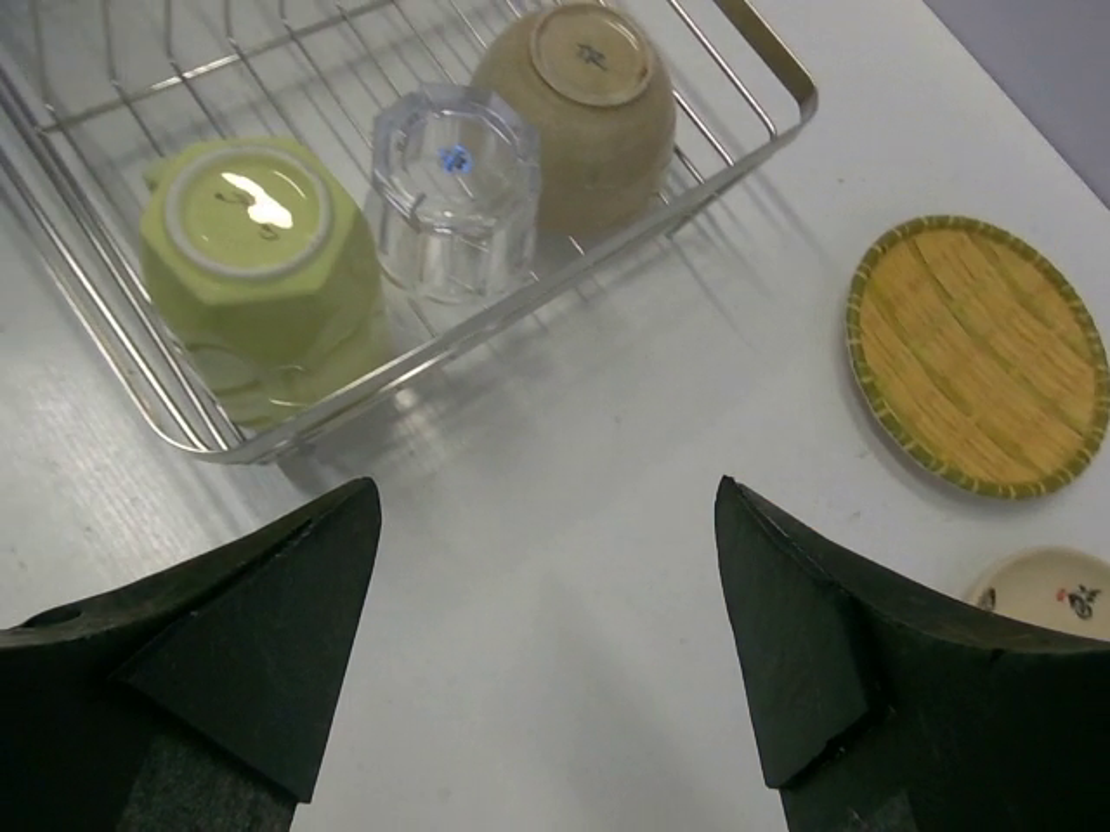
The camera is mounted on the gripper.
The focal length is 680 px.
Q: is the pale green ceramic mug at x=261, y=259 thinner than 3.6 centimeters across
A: no
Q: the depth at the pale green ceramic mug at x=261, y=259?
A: Approximately 20.6 centimeters.
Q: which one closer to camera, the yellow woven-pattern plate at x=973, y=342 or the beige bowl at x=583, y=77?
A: Going with the beige bowl.
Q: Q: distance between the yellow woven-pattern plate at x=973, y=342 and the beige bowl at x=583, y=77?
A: About 29.0 centimeters, straight-line.
